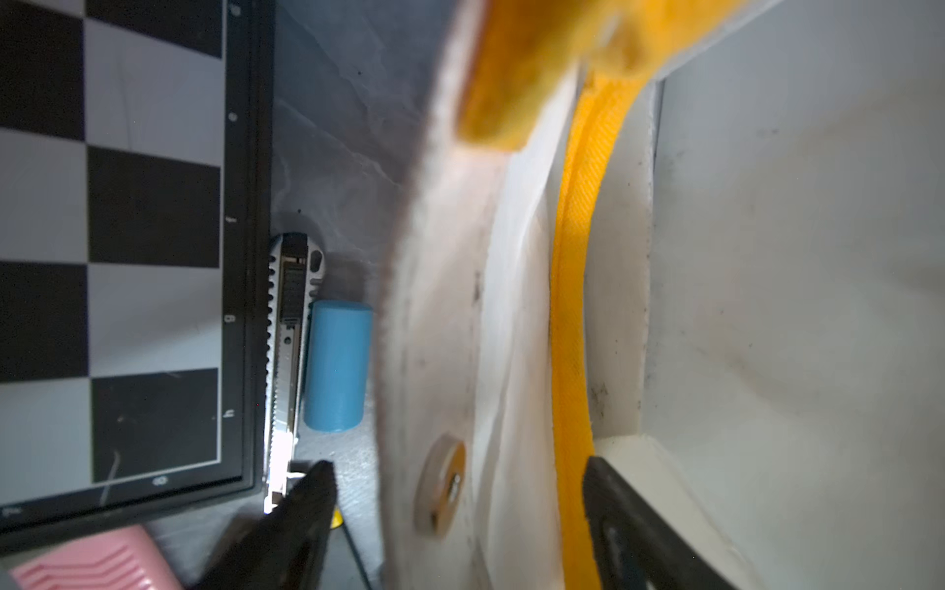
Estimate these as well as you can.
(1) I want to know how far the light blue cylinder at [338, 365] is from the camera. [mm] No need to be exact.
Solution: 160 mm
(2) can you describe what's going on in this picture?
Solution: a pale bag-like object with yellow trim is up close to the camera, with dark gripper fingers showing at the bottom. to the left, a checkered board, a craft knife and a blue cylinder sit on a grey marbled surface, with part of something pink in the corner.
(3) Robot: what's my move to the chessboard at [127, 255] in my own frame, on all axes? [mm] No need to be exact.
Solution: left by 114 mm, up by 47 mm and forward by 42 mm
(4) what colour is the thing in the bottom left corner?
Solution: it's pink.
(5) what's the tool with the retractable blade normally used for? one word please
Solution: cutting
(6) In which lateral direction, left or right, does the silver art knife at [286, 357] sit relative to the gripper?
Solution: left
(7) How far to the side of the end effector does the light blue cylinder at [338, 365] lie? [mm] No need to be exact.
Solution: left by 61 mm
